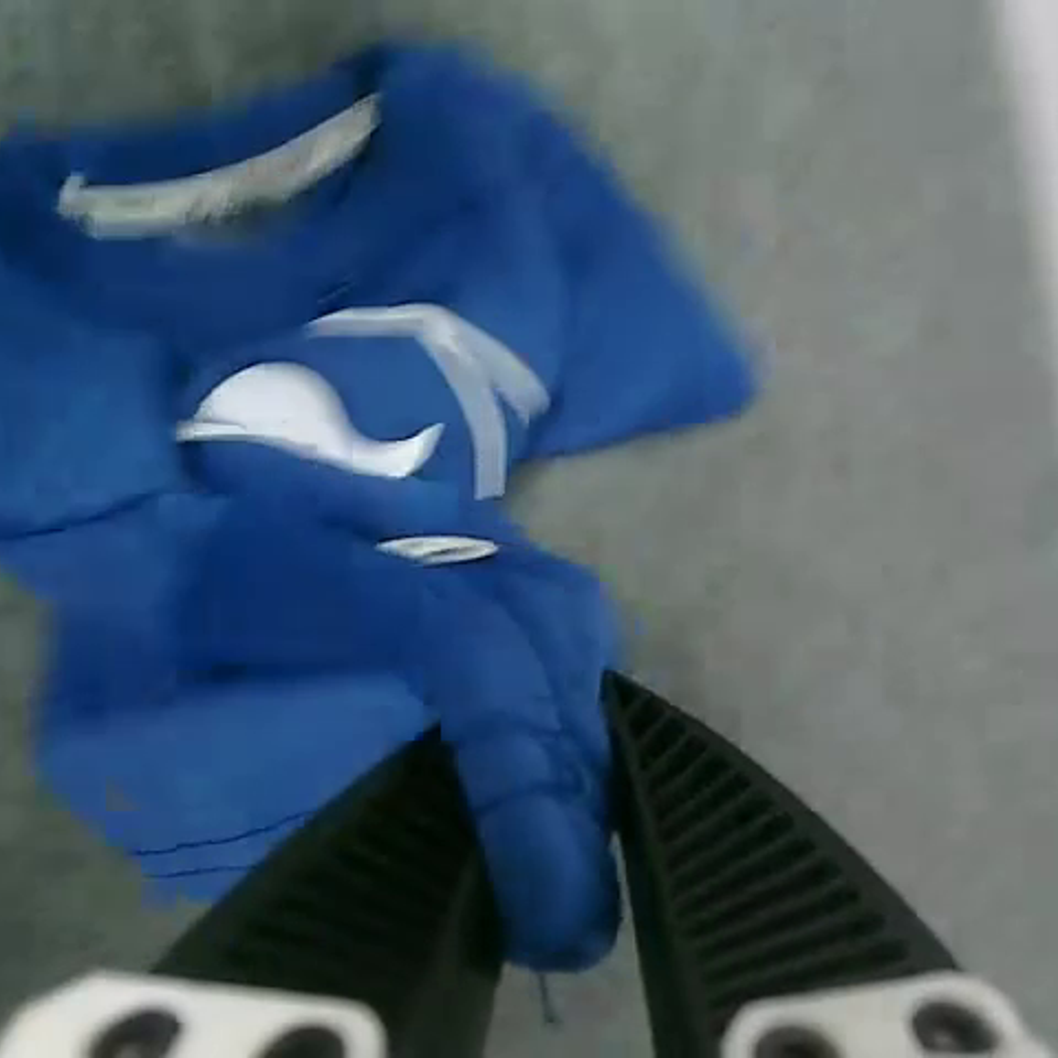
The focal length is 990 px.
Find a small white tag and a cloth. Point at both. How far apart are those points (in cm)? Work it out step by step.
Small white tag: at (113, 210), depth ≈ 25.9 cm
Cloth: at (254, 347), depth ≈ 26.5 cm
Offset across the image ≈ 4.9 cm
Depth offset = 26.5 - 25.9 = 0.6 cm
Distance = sqrt(offset across the image^2 + depth offset^2) = sqrt(4.9^2 + 0.6^2) = 4.9 cm
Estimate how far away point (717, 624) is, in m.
0.374
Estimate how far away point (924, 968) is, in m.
0.081
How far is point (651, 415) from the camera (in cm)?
34.7
